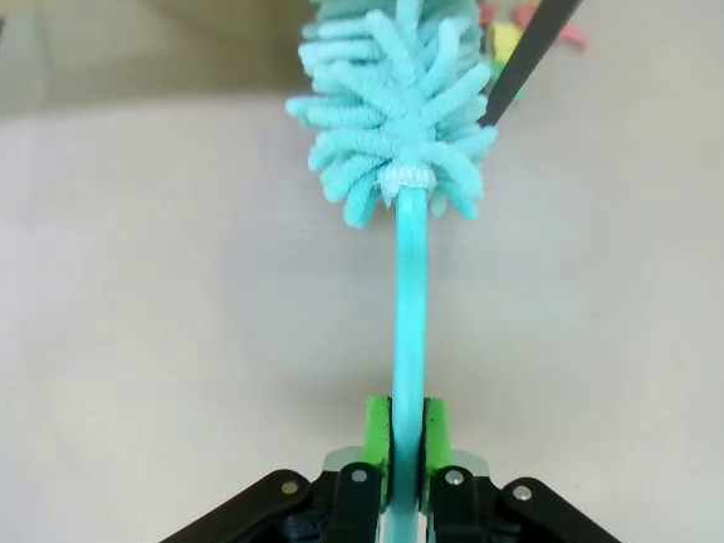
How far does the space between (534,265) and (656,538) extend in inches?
8.27

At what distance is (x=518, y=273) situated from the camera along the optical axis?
24.1 cm

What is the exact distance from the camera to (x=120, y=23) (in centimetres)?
27.9

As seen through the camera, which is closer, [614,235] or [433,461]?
[433,461]

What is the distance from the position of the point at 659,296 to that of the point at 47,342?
41.6 cm

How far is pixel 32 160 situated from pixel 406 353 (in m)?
0.34

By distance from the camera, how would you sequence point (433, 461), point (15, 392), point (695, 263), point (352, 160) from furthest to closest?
point (15, 392) → point (695, 263) → point (352, 160) → point (433, 461)

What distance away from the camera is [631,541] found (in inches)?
9.01

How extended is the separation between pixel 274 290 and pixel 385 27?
0.17 m

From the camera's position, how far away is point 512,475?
0.790ft

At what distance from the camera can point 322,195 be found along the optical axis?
25.6 centimetres

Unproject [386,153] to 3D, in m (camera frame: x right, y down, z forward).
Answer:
(0.007, -0.035, 0.132)

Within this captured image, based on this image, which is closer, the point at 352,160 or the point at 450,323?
the point at 352,160

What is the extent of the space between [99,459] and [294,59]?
0.31 m

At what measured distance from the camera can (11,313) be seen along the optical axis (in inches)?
11.50

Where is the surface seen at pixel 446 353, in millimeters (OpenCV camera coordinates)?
(47, 45, 247)

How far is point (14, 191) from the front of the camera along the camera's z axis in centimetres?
29.2

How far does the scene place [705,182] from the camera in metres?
0.22

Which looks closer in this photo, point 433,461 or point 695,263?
point 433,461

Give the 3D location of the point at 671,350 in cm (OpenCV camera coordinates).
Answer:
(18.4, 4.5, 22.8)

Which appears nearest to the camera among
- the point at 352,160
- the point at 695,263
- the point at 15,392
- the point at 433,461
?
the point at 433,461

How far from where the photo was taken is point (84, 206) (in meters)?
0.28

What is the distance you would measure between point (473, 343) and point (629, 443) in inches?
4.69
